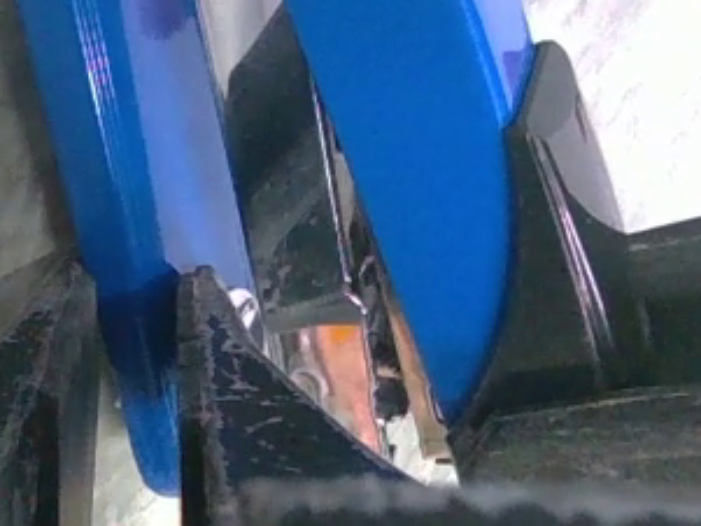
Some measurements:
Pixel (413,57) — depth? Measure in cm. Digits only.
11.0
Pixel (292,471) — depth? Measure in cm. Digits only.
7.8
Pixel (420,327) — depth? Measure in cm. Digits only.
12.6
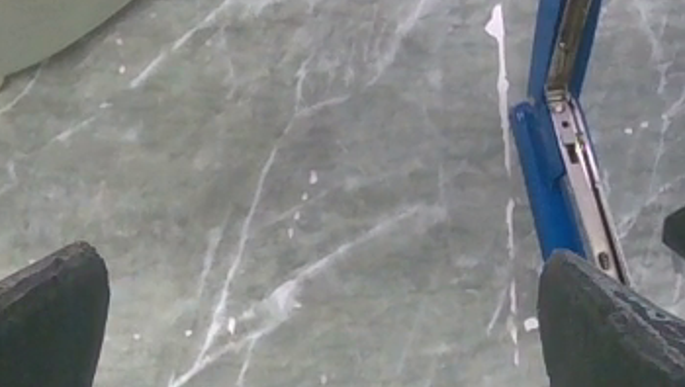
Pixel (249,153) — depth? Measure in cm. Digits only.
42.3
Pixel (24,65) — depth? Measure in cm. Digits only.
38.7
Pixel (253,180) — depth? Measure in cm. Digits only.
41.9
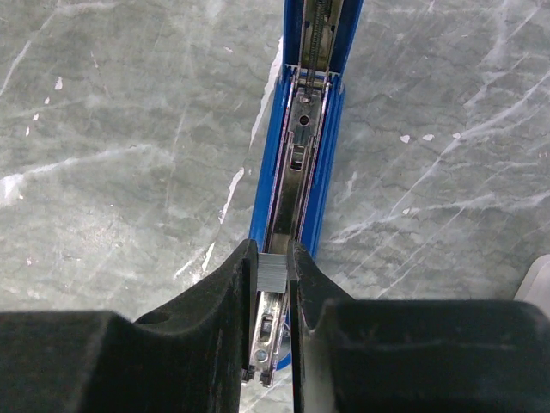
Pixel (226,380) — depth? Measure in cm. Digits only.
7.3
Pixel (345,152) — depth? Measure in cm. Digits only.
18.1
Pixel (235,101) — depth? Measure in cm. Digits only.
18.2
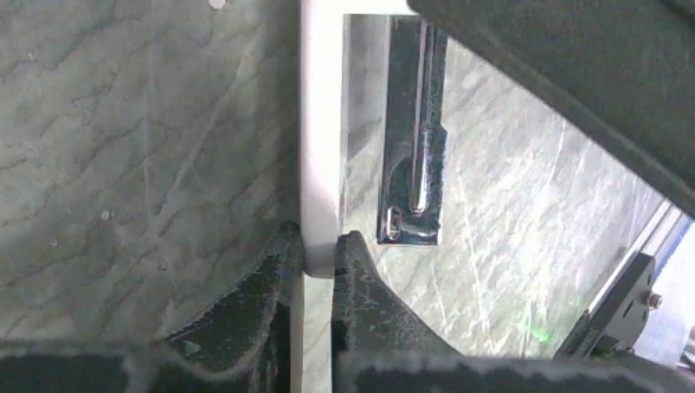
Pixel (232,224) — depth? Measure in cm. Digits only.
14.1
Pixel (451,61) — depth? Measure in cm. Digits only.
18.6
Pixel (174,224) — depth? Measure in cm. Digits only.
12.9
